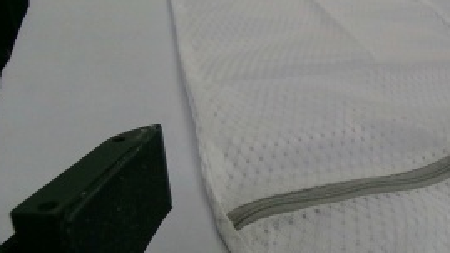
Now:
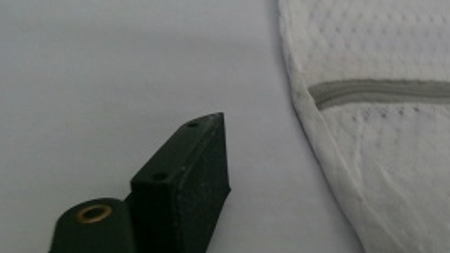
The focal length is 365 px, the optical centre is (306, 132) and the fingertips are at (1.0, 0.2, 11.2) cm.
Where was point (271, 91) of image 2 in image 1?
[200, 223]
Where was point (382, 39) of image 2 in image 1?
[284, 160]
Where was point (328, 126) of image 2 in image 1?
[245, 241]
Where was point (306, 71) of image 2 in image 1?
[225, 200]
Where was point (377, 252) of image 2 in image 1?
out of view
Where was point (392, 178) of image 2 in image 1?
out of view
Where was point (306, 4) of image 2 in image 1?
[221, 147]
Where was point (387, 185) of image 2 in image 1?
out of view
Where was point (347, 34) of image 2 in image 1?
[256, 163]
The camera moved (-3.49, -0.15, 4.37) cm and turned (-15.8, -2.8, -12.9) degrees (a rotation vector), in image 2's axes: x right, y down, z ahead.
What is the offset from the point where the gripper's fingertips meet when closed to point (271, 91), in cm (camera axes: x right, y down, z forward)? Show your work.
Match in image 1: (200, 223)
Lens distortion: small
Without the rotation = (200, 223) rotated by (15.8, 2.8, 12.9) degrees = (215, 98)
Parallax in x = 215 − 271 = -56 px
Pixels from centre = 215 − 306 = -91 px
Depth = (focal length × move right − pixels from centre × move ahead) / parallax = (365 × (-3.49) − (-91) × 4.37) / (-56) = (-1273.85 − (-397.67)) / (-56) = -876.18 / (-56) = 15.6 cm
Right of the camera = (x − centre x) × depth / focal length = (271 − 306) × 15.6 / 365 = -1.5 cm
Down from the camera = (y − centre y) × depth / focal length = (91 − 132) × 15.6 / 365 = -1.8 cm
From the fingertips = (right, down, depth) − fingertips = (-1.5, -1.8, 15.6) − (1.0, 0.2, 11.2) = (-2.5, -2.0, 4.4) cm
If I closed now, would that point be between the fingertips? no
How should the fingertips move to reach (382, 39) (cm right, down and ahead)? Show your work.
Match in image 1: (284, 160)
Lens distortion: small
Without the rotation = (284, 160) rotated by (15.8, 2.8, 12.9) degrees = (307, 55)
Parallax in x = 307 − 382 = -75 px
Pixels from centre = 307 − 306 = 1 px
Depth = (focal length × move right − pixels from centre × move ahead) / parallax = (365 × (-3.49) − 1 × 4.37) / (-75) = (-1273.85 − 4.37) / (-75) = -1278.22 / (-75) = 17.0 cm
Right of the camera = (x − centre x) × depth / focal length = (382 − 306) × 17.0 / 365 = 3.5 cm
Down from the camera = (y − centre y) × depth / focal length = (39 − 132) × 17.0 / 365 = -4.3 cm
From the fingertips = (right, down, depth) − fingertips = (3.5, -4.3, 17.0) − (1.0, 0.2, 11.2) = (2.5, -4.5, 5.8) cm
If I closed now, would that point be between the fingertips? no
